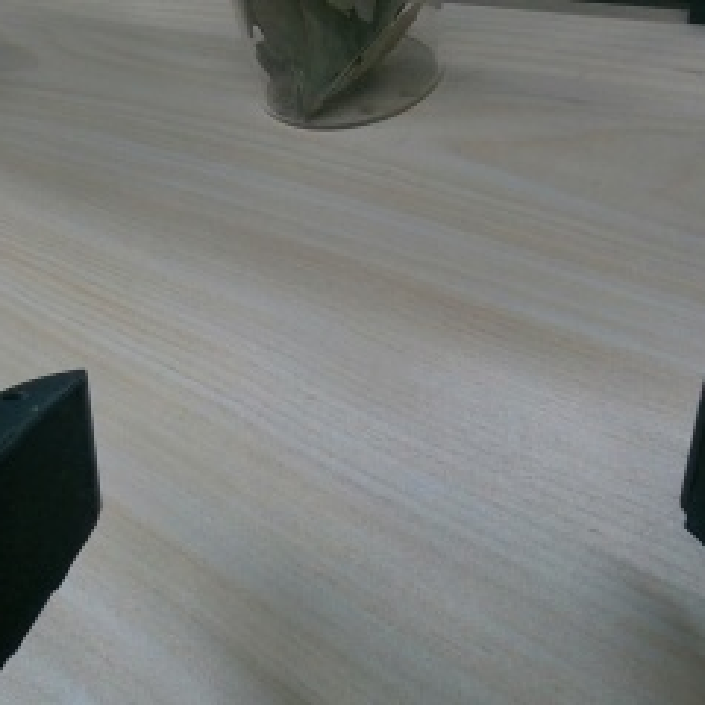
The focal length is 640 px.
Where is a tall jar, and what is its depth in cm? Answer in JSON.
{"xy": [348, 57], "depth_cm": 19.4}
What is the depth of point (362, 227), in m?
0.17
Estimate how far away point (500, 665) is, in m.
0.10
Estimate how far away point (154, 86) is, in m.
0.25
